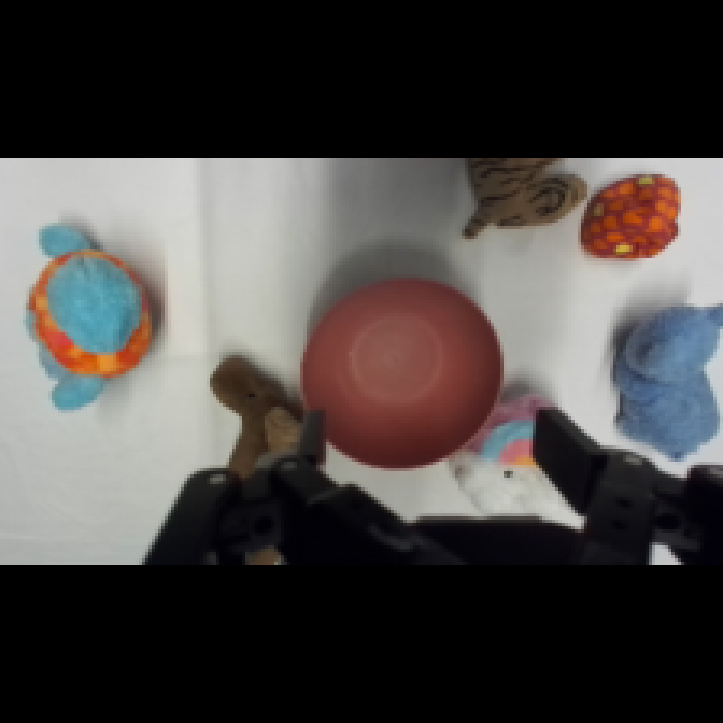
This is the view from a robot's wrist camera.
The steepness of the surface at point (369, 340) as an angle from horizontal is 3 deg.
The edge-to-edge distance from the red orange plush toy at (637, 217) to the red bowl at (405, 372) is 112 mm.
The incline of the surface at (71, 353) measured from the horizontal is 8 deg.
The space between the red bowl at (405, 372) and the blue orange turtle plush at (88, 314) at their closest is 143 mm.
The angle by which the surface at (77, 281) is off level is 15 deg.
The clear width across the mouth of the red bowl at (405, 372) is 162 mm.
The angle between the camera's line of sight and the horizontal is 74 deg.
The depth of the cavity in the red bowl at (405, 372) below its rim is 53 mm.
